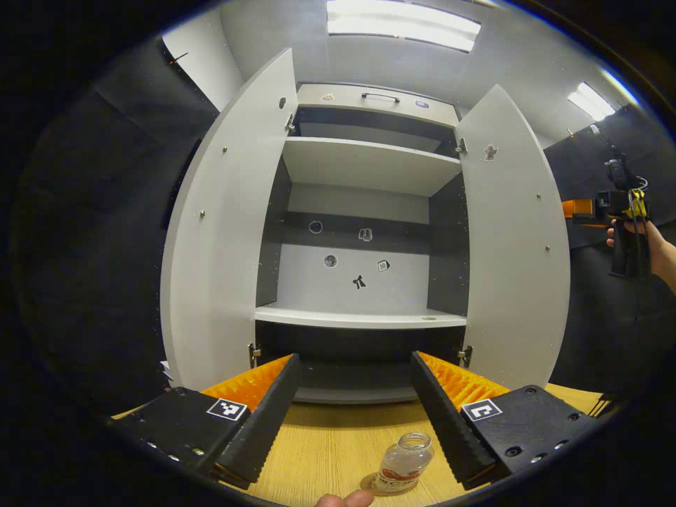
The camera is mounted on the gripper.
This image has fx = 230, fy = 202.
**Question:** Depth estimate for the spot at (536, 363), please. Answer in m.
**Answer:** ~0.195 m.

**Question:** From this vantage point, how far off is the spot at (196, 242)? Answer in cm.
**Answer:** ~18.4 cm.

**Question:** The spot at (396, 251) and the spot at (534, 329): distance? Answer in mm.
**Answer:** ~486 mm.

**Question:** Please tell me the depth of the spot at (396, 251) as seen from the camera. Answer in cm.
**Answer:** ~67.6 cm.

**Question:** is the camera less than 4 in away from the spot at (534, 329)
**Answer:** No.

